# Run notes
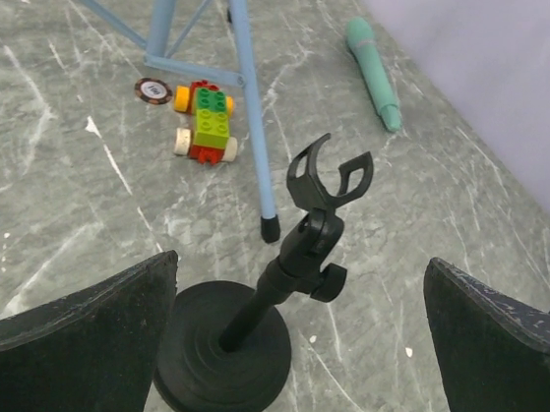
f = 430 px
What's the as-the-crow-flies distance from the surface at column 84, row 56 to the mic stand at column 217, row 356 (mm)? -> They're about 359mm apart.
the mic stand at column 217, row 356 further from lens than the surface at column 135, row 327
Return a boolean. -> True
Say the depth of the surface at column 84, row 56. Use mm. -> Close to 485mm.
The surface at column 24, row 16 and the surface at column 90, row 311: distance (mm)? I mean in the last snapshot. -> About 507mm.
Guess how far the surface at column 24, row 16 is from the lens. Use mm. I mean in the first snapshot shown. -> It's about 488mm away.
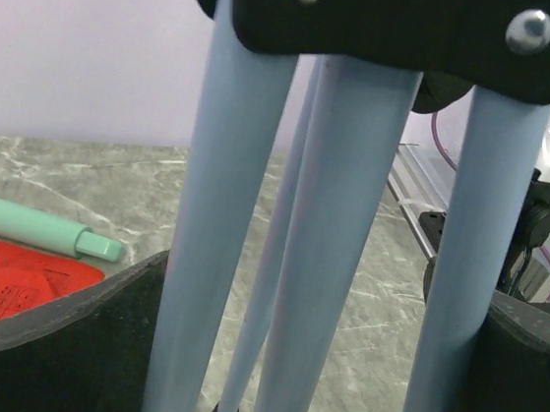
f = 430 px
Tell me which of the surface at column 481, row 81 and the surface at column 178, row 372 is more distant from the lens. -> Looks like the surface at column 178, row 372.
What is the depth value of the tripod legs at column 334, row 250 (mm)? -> Its depth is about 86mm.
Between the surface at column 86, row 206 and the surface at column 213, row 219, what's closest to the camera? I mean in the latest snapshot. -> Looks like the surface at column 213, row 219.
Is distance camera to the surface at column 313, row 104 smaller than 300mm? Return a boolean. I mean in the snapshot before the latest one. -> False
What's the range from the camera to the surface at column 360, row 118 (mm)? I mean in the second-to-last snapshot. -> Around 616mm.
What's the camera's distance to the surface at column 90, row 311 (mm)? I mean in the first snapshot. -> It's 97mm away.
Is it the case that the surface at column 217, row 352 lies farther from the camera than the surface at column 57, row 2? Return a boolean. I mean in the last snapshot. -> False
